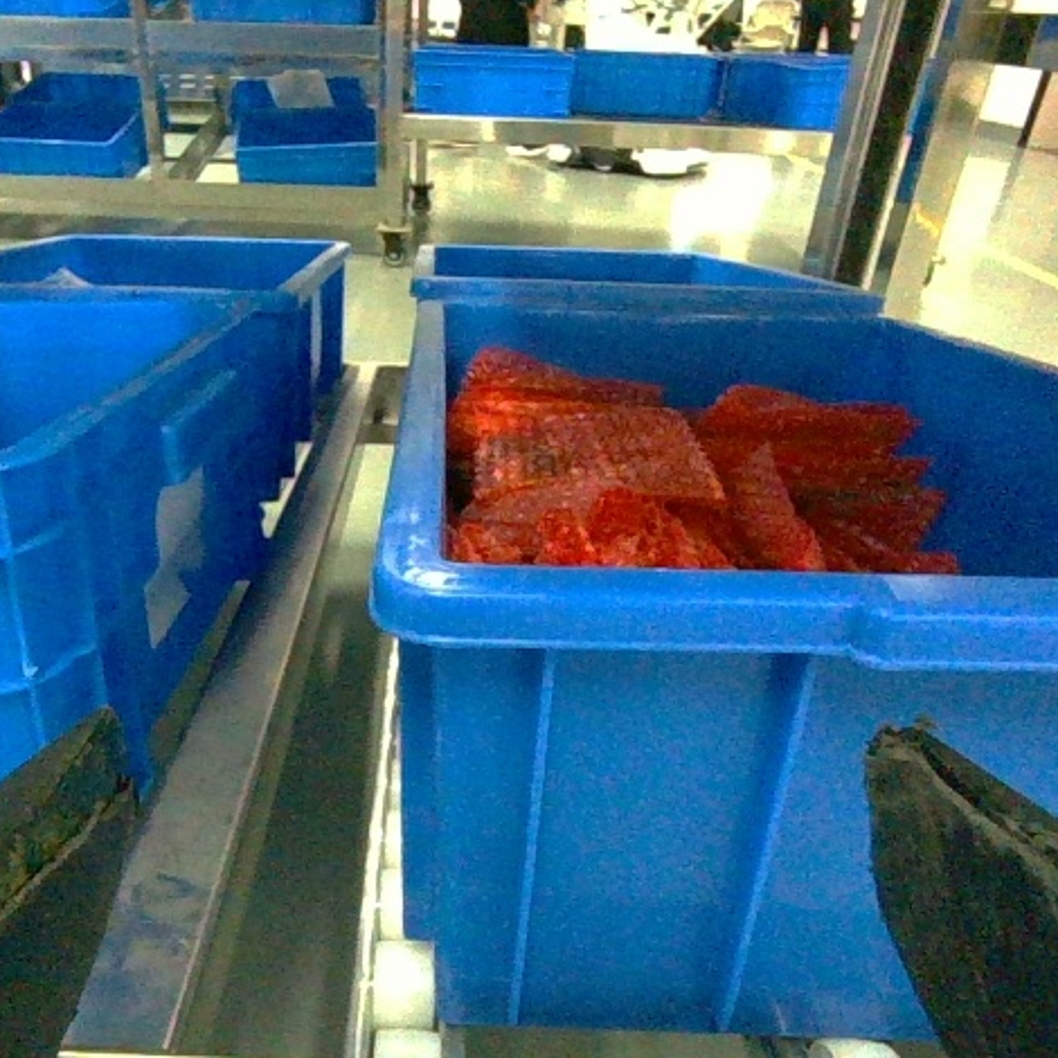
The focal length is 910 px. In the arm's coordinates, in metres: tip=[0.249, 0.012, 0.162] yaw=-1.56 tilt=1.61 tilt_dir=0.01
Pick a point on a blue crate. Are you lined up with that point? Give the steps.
Blue crate: at (739, 746)
Going straight down, the gripper lands: below the picture
Gap right in the picture ≈ 0.076 m
Gap up in the picture ≈ 0.105 m
Picture right, in the arm's axes = (cos(yaw), sin(yaw)) = (cos(-1.56), sin(-1.56)) = (0.011, -1.000)
Picture up, in the arm's axes = (-sin(yaw), cos(yaw)) = (1.000, 0.011)
Move = gap right · picture right + gap up · picture up = 0.076 · (0.011, -1.000) + 0.105 · (1.000, 0.011) = (0.106, -0.075) m
Target = tip + move = (0.249, 0.012) + (0.106, -0.075) = (0.355, -0.063) m
Distance to move = √(0.106² + (-0.075)²) = 0.130 m
Lined up (within 0.02 m)? 0.130 ≥ 0.02, so no
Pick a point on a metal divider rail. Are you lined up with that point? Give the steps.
Metal divider rail: at (246, 766)
Going straight down, the gripper lands: below the picture
Gap right in the picture ≈ -0.081 m
Gap up in the picture ≈ 0.211 m
Picture right, in the arm's axes = (cos(yaw), sin(yaw)) = (cos(-1.56), sin(-1.56)) = (0.011, -1.000)
Picture up, in the arm's axes = (-sin(yaw), cos(yaw)) = (1.000, 0.011)
Move = gap right · picture right + gap up · picture up = -0.081 · (0.011, -1.000) + 0.211 · (1.000, 0.011) = (0.210, 0.083) m
Target = tip + move = (0.249, 0.012) + (0.210, 0.083) = (0.459, 0.095) m
Distance to move = √(0.210² + 0.083²) = 0.226 m
Lined up (within 0.02 m)? 0.226 ≥ 0.02, so no
